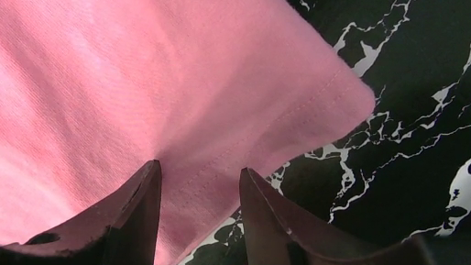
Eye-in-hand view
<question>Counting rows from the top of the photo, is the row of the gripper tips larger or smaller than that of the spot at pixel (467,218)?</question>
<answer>smaller</answer>
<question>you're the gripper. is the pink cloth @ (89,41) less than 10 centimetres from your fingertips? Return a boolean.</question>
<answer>true</answer>
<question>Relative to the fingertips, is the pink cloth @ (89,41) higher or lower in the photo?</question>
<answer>higher</answer>
